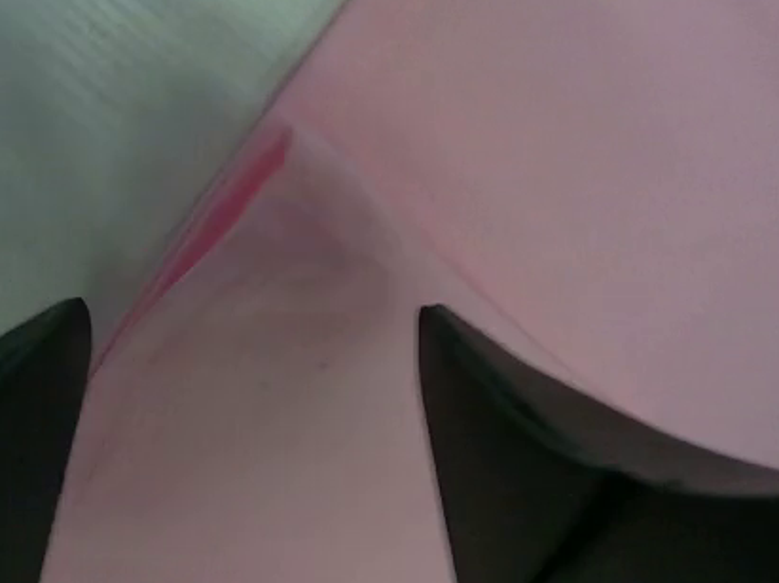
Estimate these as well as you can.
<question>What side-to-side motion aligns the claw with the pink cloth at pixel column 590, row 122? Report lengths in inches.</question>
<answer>3.5 right</answer>
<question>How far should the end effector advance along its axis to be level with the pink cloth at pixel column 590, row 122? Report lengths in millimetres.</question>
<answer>72</answer>
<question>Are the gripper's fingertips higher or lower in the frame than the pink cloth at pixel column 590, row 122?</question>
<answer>lower</answer>
